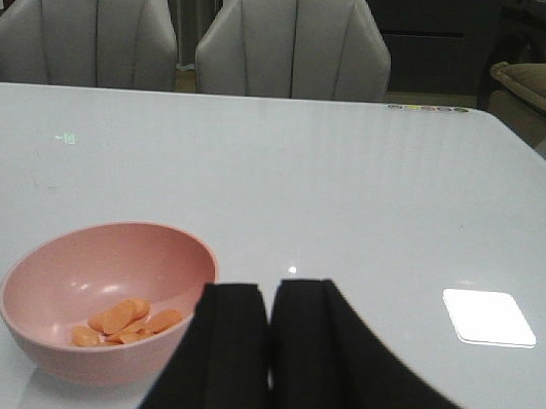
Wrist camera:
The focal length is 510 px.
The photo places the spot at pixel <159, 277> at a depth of 0.387 m.
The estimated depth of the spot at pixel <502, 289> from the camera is 0.439 m.
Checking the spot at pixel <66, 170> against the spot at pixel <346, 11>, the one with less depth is the spot at pixel <66, 170>.
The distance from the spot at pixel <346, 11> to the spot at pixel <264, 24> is 0.204 m.
